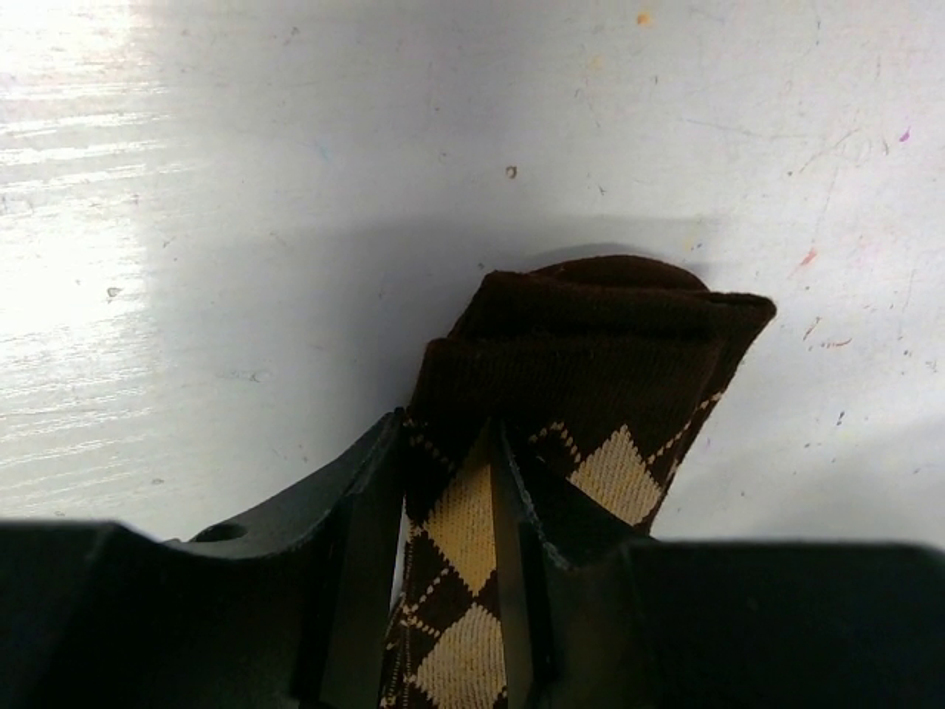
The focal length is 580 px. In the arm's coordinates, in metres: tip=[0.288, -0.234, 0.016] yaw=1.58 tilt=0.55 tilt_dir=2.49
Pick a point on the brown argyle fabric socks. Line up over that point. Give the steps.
Brown argyle fabric socks: at (591, 347)
Going straight down, the gripper lands at: (447, 426)
Error right in the picture ≈ 0.032 m
Error up in the picture ≈ 0.023 m
Picture right, in the arm's axes = (cos(yaw), sin(yaw)) = (cos(1.58), sin(1.58)) = (-0.009, 1.000)
Picture up, in the arm's axes = (-sin(yaw), cos(yaw)) = (-1.000, -0.009)
Move = error right * picture right + error up * picture up = 0.032 * (-0.009, 1.000) + 0.023 * (-1.000, -0.009) = (-0.023, 0.032) m
Goal = tip + move = (0.288, -0.234) + (-0.023, 0.032) = (0.265, -0.202) m
Distance to move = sqrt((-0.023)^2 + 0.032^2) = 0.039 m
Lined up already (within 0.02 m)? 0.039 >= 0.02, so no
